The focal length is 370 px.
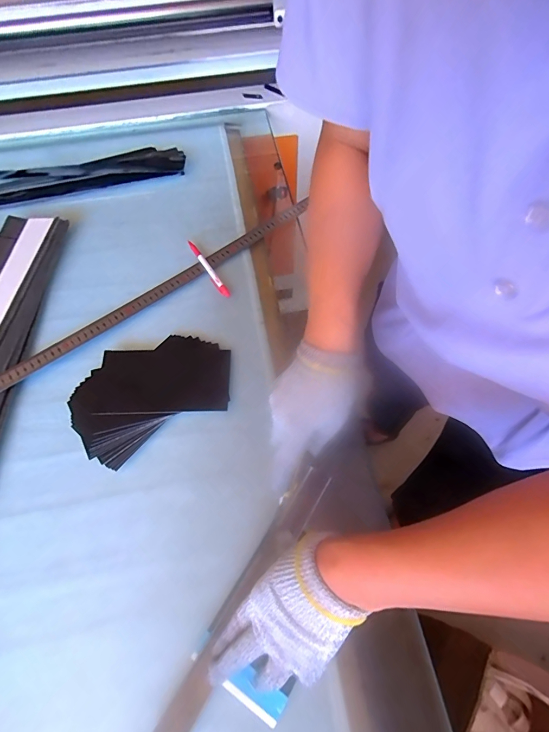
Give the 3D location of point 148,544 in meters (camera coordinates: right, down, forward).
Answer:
(-0.144, 0.204, 0.420)

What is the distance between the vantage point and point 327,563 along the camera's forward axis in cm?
29.0

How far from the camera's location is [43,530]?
43.8 centimetres

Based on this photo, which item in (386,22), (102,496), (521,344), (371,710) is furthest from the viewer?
(102,496)

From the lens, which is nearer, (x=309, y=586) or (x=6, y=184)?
(x=309, y=586)

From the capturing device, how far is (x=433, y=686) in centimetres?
35.3

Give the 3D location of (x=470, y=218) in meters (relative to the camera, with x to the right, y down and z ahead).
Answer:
(0.099, -0.074, 0.185)

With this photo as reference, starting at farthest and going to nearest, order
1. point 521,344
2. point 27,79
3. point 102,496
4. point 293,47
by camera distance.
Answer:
point 27,79 → point 102,496 → point 293,47 → point 521,344

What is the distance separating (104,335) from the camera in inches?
21.38

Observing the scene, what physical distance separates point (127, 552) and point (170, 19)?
3.089ft

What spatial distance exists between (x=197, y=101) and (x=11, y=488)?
85.2 cm

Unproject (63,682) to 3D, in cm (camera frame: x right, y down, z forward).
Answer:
(-21.0, 31.5, 36.5)

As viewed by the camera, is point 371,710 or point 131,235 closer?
point 371,710

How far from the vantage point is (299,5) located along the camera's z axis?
260mm

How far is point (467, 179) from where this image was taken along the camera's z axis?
17.5 centimetres

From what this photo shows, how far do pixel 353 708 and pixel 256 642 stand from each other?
11.5 centimetres

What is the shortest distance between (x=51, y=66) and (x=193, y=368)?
2.381 ft

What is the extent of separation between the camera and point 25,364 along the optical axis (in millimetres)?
515

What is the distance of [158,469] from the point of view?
456mm

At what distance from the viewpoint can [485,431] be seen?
16.11 inches

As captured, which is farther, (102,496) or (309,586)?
(102,496)

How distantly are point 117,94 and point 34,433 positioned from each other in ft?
2.546

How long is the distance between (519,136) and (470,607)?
0.868ft
